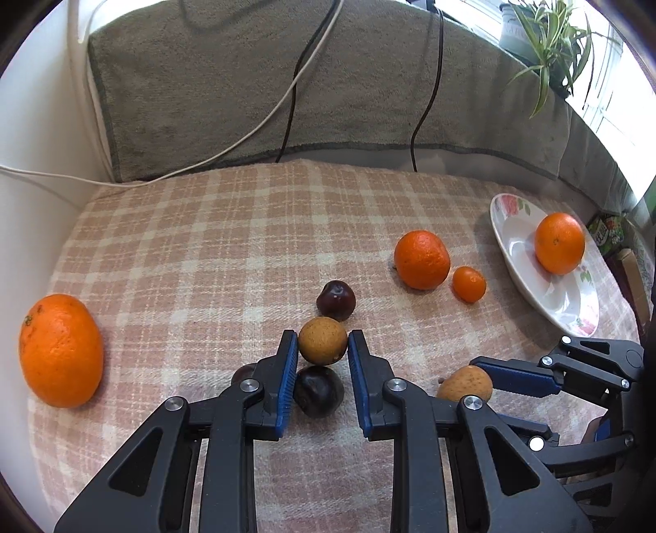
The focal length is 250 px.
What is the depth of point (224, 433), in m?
0.055
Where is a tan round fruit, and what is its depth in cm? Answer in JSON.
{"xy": [322, 340], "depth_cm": 11.6}
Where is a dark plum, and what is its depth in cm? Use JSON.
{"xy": [319, 391], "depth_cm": 11.0}
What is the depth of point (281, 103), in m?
0.205
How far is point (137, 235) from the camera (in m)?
0.171
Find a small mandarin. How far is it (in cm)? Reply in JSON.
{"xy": [468, 283], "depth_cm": 16.0}
